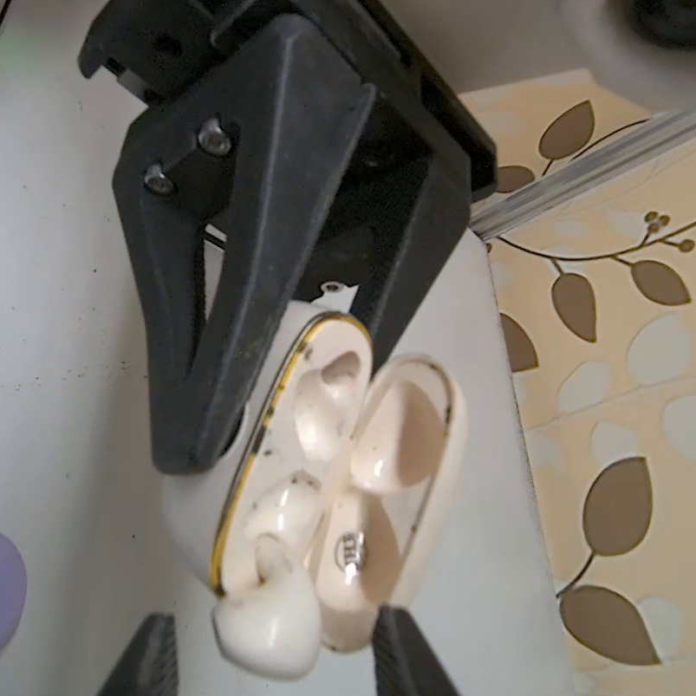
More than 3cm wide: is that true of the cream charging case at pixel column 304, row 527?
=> Yes.
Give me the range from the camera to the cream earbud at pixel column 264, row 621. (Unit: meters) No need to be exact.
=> Approximately 0.09m.
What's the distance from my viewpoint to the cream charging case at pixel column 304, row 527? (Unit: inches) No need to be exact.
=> Approximately 4in.
